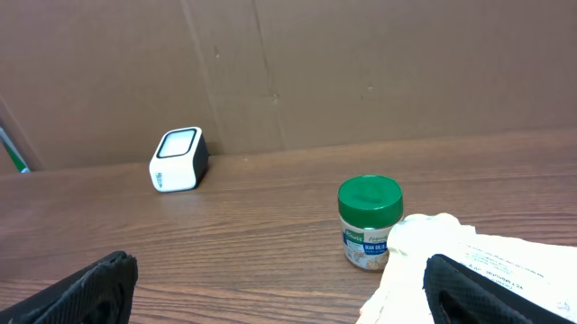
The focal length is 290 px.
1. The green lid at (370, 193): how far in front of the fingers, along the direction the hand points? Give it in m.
0.191
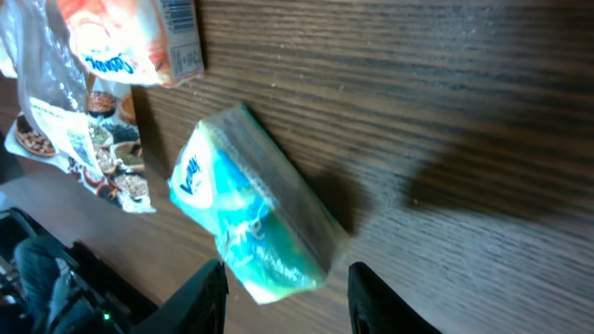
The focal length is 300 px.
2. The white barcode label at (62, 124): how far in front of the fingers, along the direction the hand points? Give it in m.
0.083
